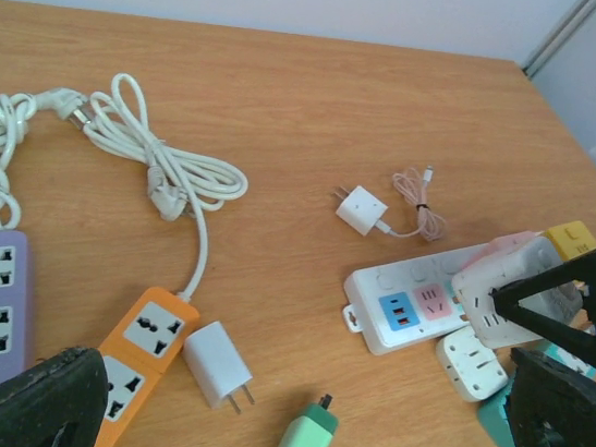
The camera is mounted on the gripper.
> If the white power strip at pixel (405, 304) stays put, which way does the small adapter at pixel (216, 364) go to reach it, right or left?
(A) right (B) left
(A)
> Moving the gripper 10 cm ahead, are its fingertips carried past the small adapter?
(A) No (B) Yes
(A)
